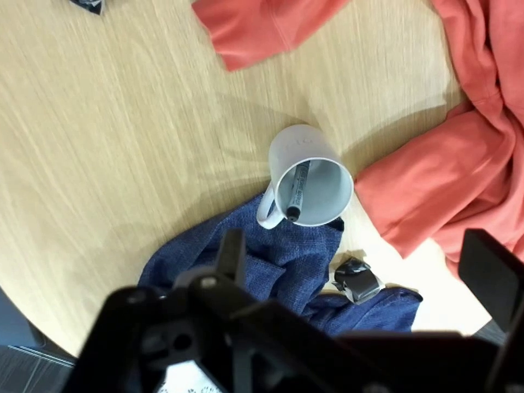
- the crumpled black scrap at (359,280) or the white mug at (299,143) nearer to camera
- the white mug
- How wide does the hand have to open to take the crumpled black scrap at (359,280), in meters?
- 0.059 meters
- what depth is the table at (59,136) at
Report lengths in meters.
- 0.508 meters
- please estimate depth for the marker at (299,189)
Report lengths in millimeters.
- 467 millimeters
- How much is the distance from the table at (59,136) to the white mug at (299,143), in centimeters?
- 30.5 centimeters
